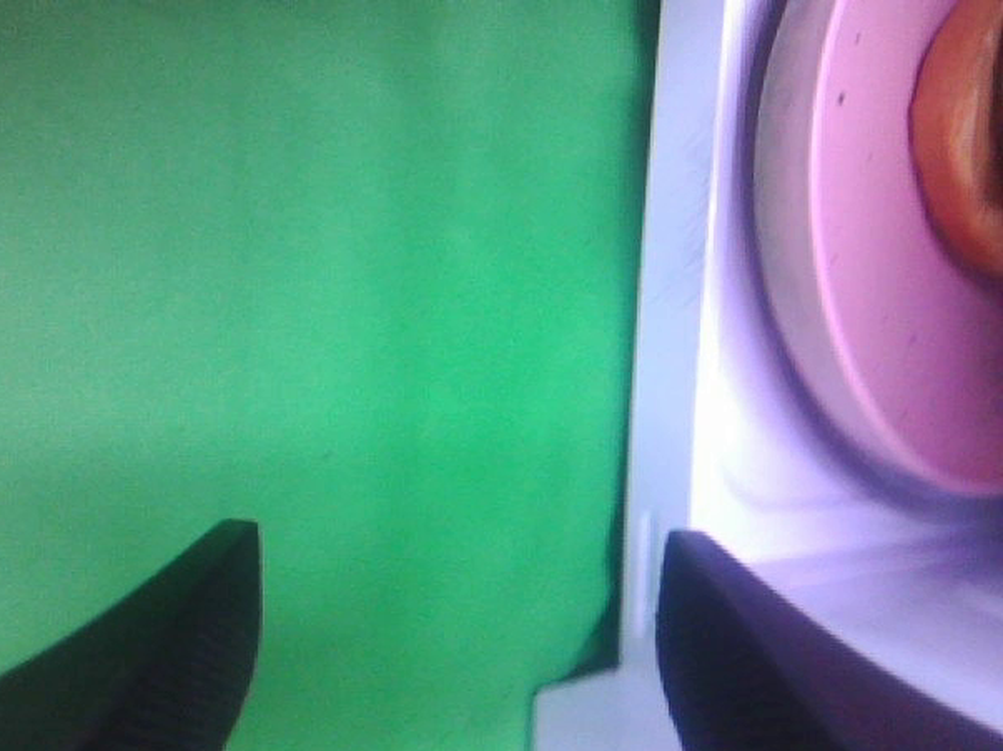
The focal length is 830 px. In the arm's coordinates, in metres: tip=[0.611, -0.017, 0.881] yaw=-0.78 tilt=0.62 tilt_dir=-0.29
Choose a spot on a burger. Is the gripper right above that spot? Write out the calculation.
Burger: pixel (973, 148)
Going straight down, the gripper lands at: (222, 454)
Offset right in the picture ≈ 0.208 m
Offset up in the picture ≈ 0.089 m
Picture right, in the arm's axes = (cos(yaw), sin(yaw)) = (cos(-0.78), sin(-0.78)) = (0.711, -0.703)
Picture up, in the arm's axes = (-sin(yaw), cos(yaw)) = (0.703, 0.711)
Move = offset right × picture right + offset up × picture up = 0.208 × (0.711, -0.703) + 0.089 × (0.703, 0.711) = (0.210, -0.083) m
Goal = tip + move = (0.611, -0.017) + (0.210, -0.083) = (0.821, -0.100) m
Length of the move = √(0.210² + (-0.083)²) = 0.226 m
Lined up (within 0.02 m)? 0.226 ≥ 0.02, so no
